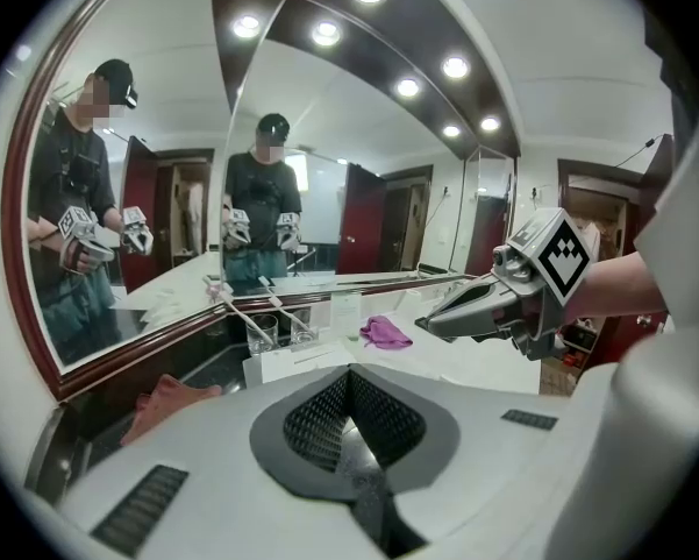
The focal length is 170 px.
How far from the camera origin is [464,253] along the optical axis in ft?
4.767

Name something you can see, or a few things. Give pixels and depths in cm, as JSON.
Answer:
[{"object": "tray", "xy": [290, 361], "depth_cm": 33.1}]

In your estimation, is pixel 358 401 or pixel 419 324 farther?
pixel 419 324

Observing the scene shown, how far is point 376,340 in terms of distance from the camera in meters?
0.519

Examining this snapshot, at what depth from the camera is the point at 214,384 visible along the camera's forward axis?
0.277 m

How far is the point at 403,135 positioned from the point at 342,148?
746 millimetres

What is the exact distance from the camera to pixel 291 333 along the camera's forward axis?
1.466 ft

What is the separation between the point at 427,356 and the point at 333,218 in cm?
240.1

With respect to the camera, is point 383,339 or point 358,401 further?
point 383,339

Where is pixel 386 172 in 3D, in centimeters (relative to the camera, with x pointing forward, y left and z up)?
(207.9, -50.1, 141.8)

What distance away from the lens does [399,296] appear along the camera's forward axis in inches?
29.71

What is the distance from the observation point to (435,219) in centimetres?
164.2

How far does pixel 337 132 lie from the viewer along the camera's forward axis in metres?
1.461

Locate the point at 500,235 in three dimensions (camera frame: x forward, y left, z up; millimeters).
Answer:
(1166, -1247, 354)

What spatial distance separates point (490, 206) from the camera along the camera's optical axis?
3.939 ft

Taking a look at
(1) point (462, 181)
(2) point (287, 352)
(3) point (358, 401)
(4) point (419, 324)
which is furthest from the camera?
(1) point (462, 181)

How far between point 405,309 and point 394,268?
2.494 m

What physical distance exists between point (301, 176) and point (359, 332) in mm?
2053
